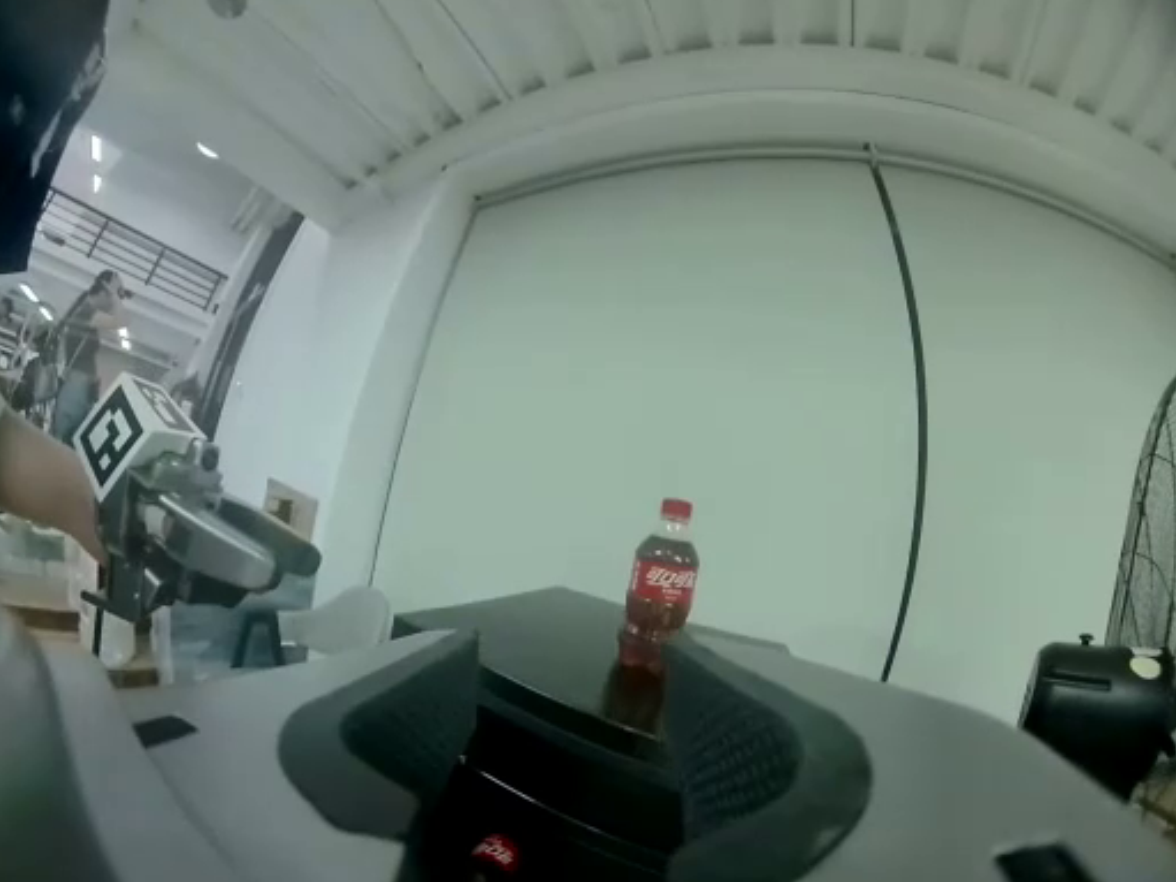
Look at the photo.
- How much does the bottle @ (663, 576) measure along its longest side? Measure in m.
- It comes to about 0.128 m.
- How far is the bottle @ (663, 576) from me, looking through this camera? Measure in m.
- Roughly 0.286 m from the viewpoint.
